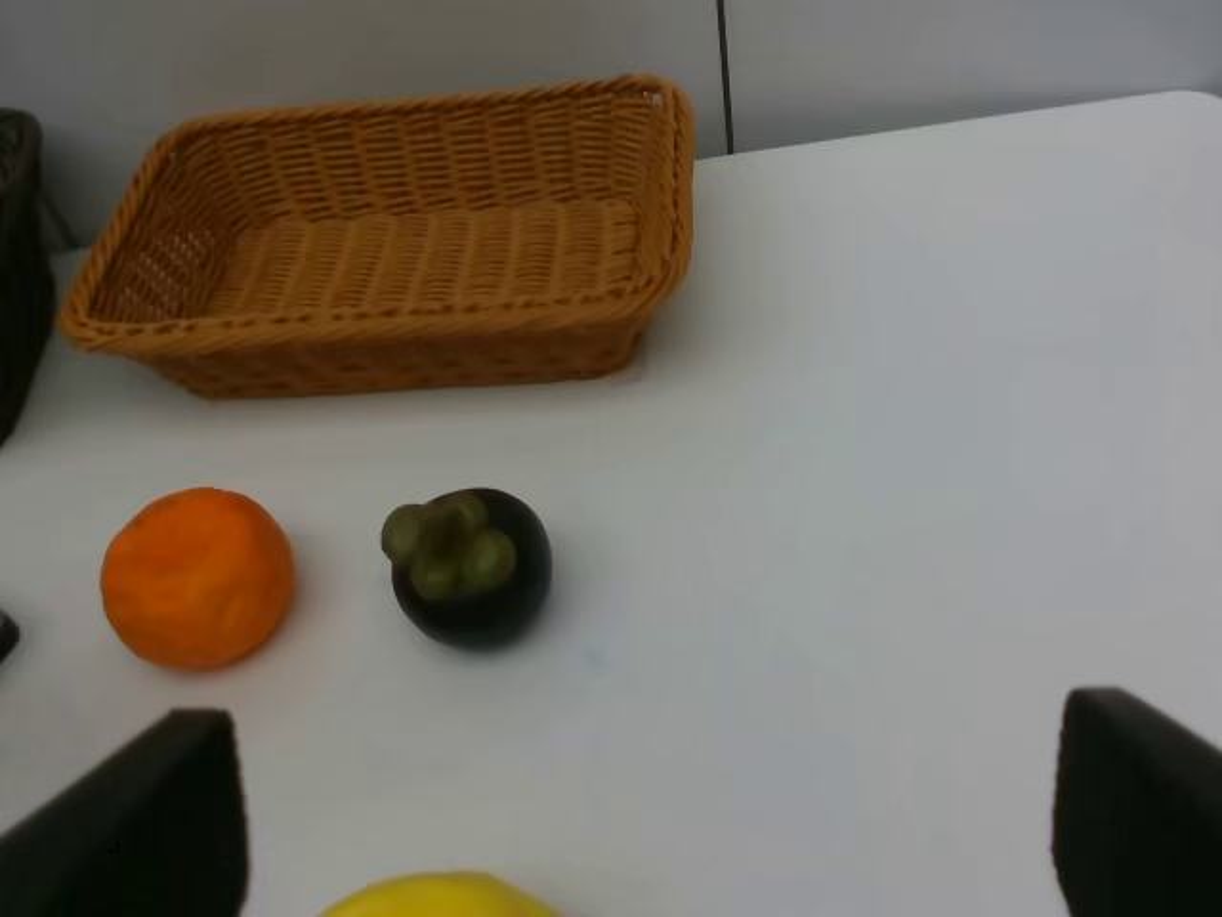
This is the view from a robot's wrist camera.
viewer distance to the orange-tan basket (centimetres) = 50.1
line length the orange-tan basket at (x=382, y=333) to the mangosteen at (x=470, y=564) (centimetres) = 13.1
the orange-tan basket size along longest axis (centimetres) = 29.3
